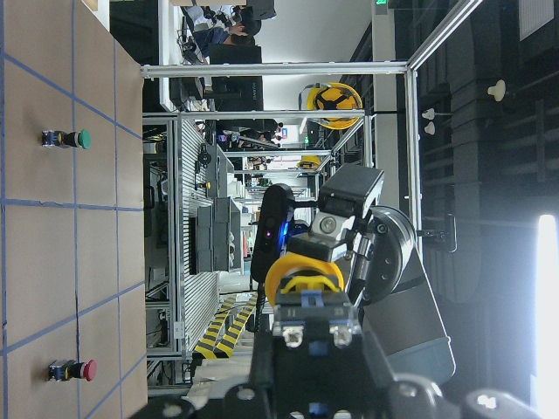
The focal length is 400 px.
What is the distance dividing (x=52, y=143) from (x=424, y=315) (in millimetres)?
722

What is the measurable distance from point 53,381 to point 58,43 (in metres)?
0.677

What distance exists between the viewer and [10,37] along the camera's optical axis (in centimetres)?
67.0

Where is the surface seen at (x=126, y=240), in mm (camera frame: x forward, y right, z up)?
(1182, -454, -86)

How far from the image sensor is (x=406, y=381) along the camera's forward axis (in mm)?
116

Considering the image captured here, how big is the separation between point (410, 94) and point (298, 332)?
130.2cm

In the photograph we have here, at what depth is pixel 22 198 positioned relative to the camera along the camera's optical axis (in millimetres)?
696

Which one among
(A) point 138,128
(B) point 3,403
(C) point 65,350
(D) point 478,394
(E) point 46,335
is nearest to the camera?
(D) point 478,394

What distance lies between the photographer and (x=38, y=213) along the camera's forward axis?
0.745 meters

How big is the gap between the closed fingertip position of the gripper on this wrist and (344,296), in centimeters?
3.0

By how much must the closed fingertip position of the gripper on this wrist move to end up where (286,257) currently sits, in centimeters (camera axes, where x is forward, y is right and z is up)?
(4.9, -1.0, 3.4)

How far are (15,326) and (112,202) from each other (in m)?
0.467

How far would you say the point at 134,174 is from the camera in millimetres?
1259

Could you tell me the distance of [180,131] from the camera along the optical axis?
184.4cm

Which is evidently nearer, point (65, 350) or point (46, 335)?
point (46, 335)

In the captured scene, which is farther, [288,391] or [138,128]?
[138,128]

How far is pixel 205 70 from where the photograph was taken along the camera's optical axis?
1.307 m

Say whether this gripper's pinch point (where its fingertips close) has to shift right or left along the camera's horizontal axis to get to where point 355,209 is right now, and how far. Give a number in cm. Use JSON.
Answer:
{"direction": "right", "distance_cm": 2.9}

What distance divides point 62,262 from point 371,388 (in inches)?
33.50

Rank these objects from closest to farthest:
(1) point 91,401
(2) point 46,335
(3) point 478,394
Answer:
(3) point 478,394 → (2) point 46,335 → (1) point 91,401

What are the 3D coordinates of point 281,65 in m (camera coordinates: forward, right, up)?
(1.311, -0.001, 0.474)

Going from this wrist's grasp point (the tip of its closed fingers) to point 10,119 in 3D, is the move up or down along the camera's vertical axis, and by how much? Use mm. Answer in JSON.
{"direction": "up", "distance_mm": 210}

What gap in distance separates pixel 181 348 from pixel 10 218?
49.90 inches

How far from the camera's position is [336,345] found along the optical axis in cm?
14.5

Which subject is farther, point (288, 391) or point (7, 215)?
point (7, 215)

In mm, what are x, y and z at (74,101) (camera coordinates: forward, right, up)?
(889, -455, 241)

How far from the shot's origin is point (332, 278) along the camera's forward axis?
0.193m
